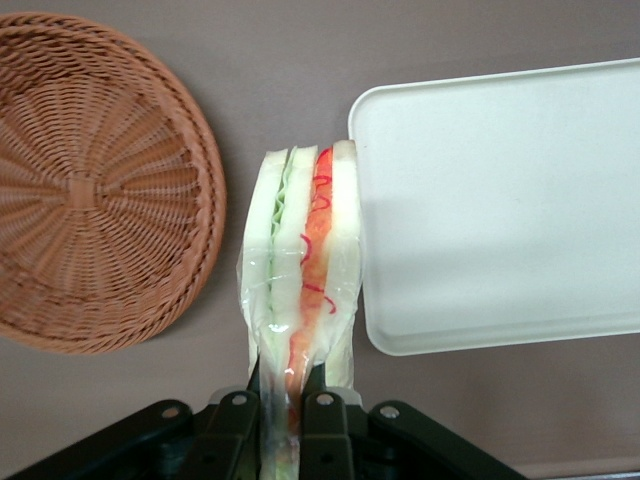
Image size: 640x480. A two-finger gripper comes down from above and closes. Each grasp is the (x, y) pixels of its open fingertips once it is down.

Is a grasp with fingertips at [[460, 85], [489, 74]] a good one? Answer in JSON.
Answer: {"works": false, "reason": "too_narrow"}

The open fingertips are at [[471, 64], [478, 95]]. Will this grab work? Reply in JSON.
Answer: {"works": true}

